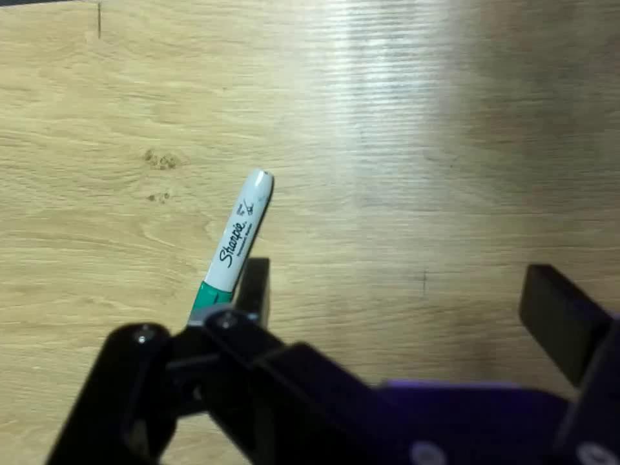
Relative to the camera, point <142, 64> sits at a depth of 33.7cm.
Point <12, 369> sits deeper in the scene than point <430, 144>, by 5.3cm.
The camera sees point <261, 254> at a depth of 33.0cm.
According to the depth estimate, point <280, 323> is 33.0cm from the camera.
